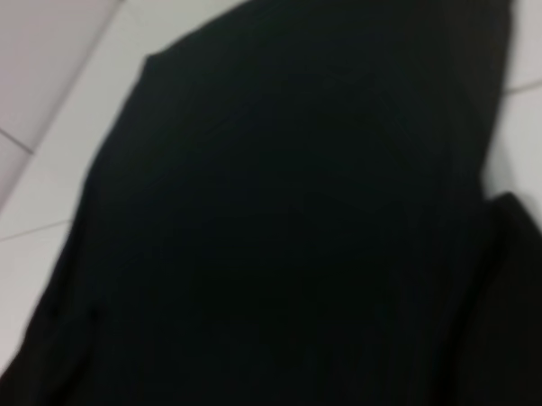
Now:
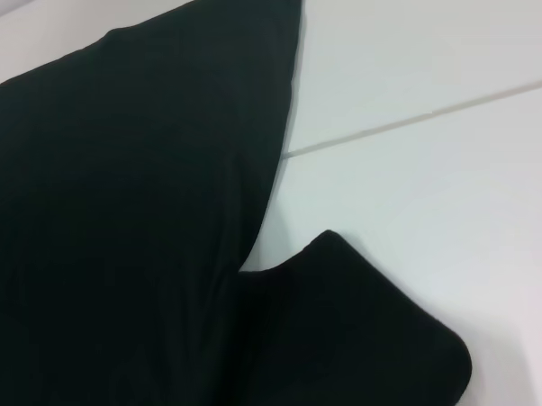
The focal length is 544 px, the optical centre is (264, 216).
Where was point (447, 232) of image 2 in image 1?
out of view
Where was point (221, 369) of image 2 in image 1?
[452, 307]
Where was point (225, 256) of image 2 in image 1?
[445, 198]
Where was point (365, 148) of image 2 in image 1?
out of view
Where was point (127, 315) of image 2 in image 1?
[352, 252]
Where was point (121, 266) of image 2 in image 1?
[340, 207]
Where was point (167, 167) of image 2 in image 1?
[371, 107]
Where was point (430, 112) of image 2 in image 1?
out of view
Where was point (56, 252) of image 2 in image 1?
[276, 192]
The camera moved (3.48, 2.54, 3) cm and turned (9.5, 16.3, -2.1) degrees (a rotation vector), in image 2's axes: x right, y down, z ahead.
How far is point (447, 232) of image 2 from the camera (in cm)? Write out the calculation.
Match in image 1: out of view, so can't triangulate
Depth by eye ≈ 26.9 cm
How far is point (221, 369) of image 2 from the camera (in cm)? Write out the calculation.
Match in image 1: (452, 307)
Lens distortion: small
With the camera's turn undone = (452, 307) rotated by (-9.5, -16.3, 2.1) degrees = (289, 400)
Shift in x = 289 − 221 = 68 px
Pixels from centre = 289 − 264 = 25 px
Depth = (focal length × move right − pixels from centre × move ahead) / shift = (544 × 3.48 − 25 × 3) / 68 = (1893.12 − 75) / 68 = 1818.12 / 68 = 26.7 cm
